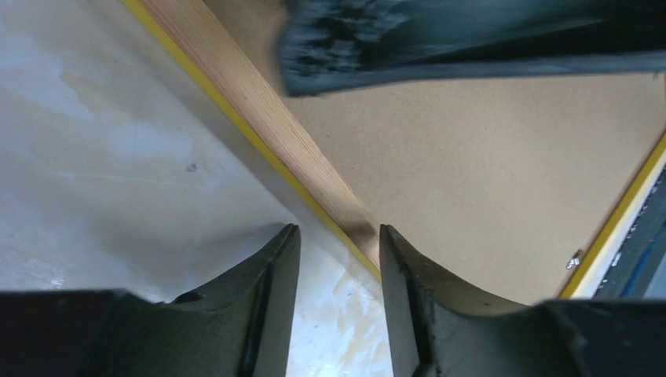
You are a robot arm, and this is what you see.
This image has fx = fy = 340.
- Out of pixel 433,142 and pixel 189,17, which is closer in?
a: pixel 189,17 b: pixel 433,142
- a: pixel 189,17
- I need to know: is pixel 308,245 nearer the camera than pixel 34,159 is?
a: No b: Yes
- a: No
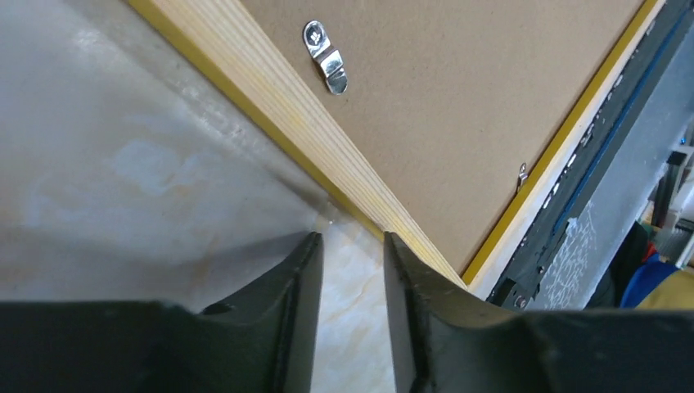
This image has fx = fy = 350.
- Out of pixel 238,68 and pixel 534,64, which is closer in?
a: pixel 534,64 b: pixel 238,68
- b: pixel 238,68
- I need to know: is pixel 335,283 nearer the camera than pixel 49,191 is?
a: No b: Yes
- a: No
